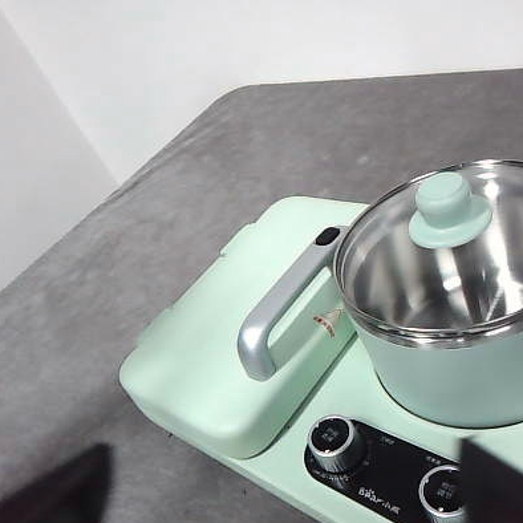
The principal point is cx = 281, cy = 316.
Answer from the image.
Where does the lid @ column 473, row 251 lie, in cm, relative to the point between the gripper's closed fingertips? Use camera axes x right, y down, z forward. Answer: (11.4, -6.9, 23.7)
